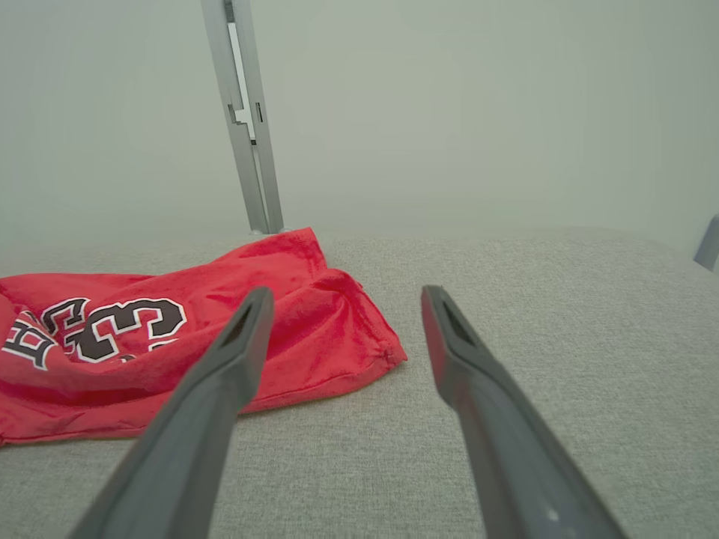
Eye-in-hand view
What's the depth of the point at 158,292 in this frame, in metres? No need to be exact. 0.29 metres
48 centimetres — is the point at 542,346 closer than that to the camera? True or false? true
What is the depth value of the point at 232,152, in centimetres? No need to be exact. 73 centimetres
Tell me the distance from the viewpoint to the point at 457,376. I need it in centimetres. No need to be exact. 8 centimetres
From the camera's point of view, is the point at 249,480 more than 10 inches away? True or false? false
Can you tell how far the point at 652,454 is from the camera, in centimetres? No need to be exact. 21 centimetres
